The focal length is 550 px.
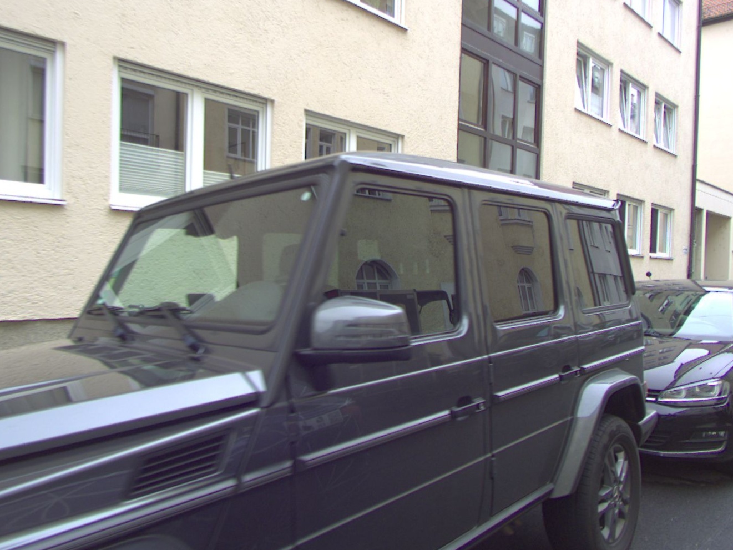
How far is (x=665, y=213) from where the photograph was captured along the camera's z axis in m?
16.4

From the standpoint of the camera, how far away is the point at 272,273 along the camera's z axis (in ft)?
10.4

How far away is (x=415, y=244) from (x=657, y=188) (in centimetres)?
1458

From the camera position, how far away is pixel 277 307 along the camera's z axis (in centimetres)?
307

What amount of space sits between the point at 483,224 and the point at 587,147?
10.6 meters

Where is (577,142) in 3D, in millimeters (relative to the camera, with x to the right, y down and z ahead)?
(4190, -2563, 11546)

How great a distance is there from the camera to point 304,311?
9.70 feet

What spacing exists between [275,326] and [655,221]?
14685 millimetres

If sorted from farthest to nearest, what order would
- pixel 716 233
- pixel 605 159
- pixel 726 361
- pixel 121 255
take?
pixel 716 233 > pixel 605 159 > pixel 726 361 > pixel 121 255

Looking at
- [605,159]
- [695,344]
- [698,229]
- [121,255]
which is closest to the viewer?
[121,255]

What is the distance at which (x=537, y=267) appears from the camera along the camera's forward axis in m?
2.81

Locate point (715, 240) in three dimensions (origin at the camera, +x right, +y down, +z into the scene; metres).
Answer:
(12.41, -1.19, 21.15)

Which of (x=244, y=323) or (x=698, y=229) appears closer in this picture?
(x=244, y=323)

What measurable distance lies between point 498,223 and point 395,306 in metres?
0.65

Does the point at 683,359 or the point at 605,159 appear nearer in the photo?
the point at 683,359

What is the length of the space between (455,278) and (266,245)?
1423 mm

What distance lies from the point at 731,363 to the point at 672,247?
13.3m

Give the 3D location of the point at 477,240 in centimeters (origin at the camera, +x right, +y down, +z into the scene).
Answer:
(43, -13, 221)

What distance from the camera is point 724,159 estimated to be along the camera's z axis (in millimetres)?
25820

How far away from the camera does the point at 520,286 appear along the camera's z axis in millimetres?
2870

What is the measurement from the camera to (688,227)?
16.7 meters

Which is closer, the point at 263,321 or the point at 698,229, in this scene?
the point at 263,321

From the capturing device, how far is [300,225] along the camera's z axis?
338cm
